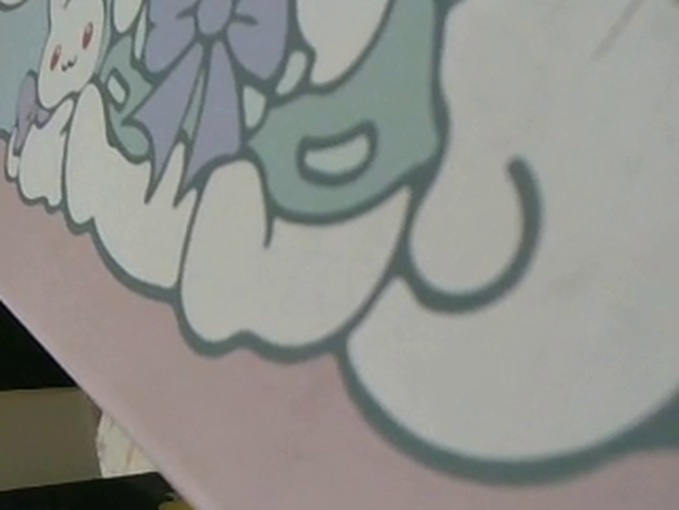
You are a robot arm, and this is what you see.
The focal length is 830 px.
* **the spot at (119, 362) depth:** 3.4 in
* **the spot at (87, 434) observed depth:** 6.7 in
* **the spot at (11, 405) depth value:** 6.3 in
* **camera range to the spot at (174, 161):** 3.5 in
